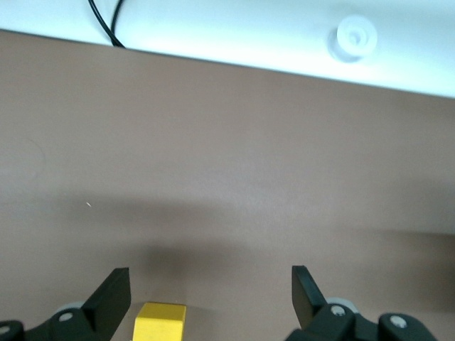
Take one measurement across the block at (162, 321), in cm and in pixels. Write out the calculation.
True size ≈ 5.1 cm
Edge pixels: (134, 321), (184, 321)
Apparent size = 184 − 134 = 50 px
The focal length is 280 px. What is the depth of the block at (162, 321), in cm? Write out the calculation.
Distance = focal length × true size / apparent size = 280 × 5.1 / 50 = 28.6 cm
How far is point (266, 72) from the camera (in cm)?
37.4
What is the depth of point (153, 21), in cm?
37.5
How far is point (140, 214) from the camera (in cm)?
34.0
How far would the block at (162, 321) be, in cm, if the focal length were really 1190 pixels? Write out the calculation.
Distance = focal length × true size / apparent size = 1190 × 5.1 / 50 = 121.4 cm
